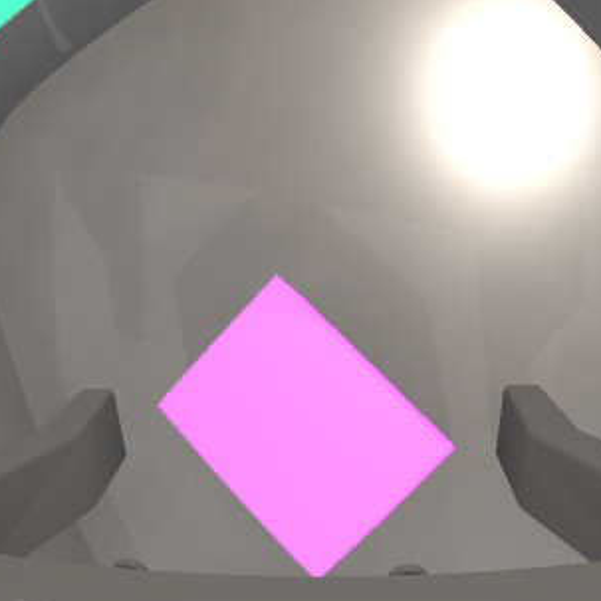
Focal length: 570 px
Give me the depth of the block near (302, 427).

126 millimeters

Can you tell how far the tray near (419, 207) is from the camera?

154 millimeters

Determine the distance from the tray near (419, 207) to the block near (302, 427).

70 millimeters

distance camera pixel (223, 393)

133 millimeters

camera to pixel (240, 141) distance pls

174 millimeters

Need depth of pixel (292, 254) from the camera.

161 millimeters

